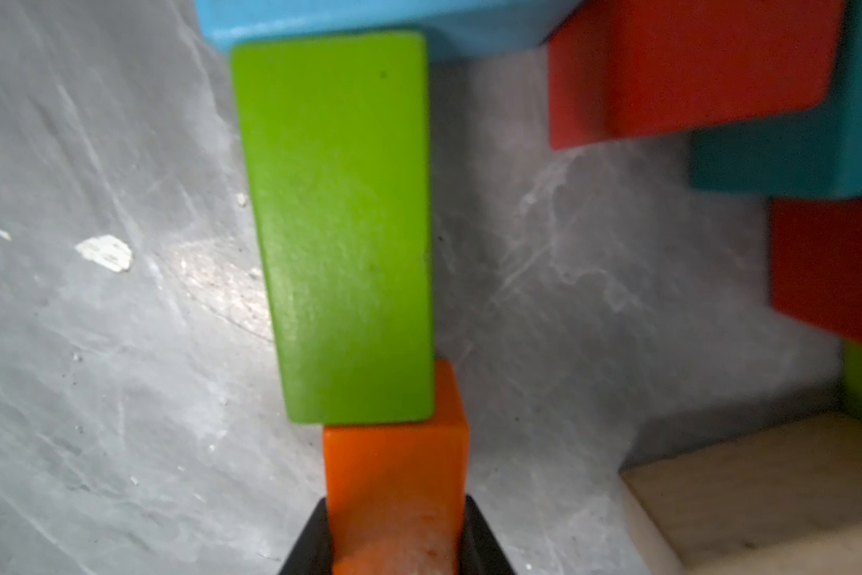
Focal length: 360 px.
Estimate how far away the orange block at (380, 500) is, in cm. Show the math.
Actual span: about 3.0 cm
Endpoints: (326, 500), (464, 500)
Apparent span = 464 - 326 = 138 px
Distance = focal length * actual span / apparent span = 360 * 3.0 / 138 = 7.8 cm
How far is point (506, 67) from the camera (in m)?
0.077
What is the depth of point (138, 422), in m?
0.108
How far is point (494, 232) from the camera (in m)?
0.088
